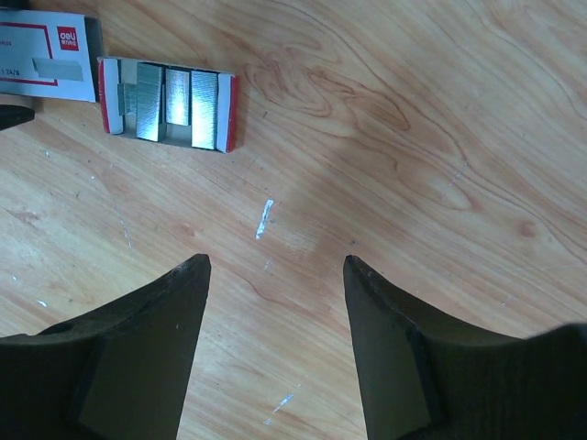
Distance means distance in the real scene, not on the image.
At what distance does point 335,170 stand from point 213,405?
210mm

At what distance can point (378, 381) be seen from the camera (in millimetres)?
94

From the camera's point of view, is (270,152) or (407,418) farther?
(270,152)

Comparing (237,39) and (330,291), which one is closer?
(237,39)

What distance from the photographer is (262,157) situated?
186 mm

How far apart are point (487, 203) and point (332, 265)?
87mm

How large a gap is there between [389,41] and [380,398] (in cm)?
14.0

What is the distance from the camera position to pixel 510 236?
182 mm

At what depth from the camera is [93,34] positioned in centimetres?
16.8

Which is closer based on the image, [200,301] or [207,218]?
[200,301]

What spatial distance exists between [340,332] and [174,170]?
5.52 inches

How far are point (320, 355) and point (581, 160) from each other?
0.179m

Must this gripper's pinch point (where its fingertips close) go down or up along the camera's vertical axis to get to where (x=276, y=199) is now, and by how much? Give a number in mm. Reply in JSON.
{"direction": "up", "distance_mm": 30}

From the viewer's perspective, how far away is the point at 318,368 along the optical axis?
0.789ft

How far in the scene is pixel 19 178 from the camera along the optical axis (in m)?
0.217

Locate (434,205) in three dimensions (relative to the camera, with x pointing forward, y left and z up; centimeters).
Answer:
(18.1, -7.3, 0.6)

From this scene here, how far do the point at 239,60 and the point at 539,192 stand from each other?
0.157 m

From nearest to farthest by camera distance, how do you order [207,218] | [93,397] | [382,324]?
[93,397] < [382,324] < [207,218]

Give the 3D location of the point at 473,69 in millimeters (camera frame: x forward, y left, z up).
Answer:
(154, -80, 65)

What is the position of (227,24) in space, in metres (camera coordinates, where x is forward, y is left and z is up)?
(0.163, 0.029, 0.089)

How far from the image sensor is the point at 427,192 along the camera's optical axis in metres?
0.179

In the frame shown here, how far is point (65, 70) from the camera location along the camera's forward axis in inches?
6.84

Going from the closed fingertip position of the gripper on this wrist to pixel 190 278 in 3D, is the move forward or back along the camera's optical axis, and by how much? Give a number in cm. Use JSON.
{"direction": "back", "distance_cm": 2.8}

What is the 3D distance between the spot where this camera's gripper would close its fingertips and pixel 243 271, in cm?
7.4

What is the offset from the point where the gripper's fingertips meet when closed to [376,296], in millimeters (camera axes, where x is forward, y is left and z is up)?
(-51, -30, -2)

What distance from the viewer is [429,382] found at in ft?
0.198

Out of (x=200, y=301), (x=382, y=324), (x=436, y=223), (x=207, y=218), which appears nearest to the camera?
(x=382, y=324)
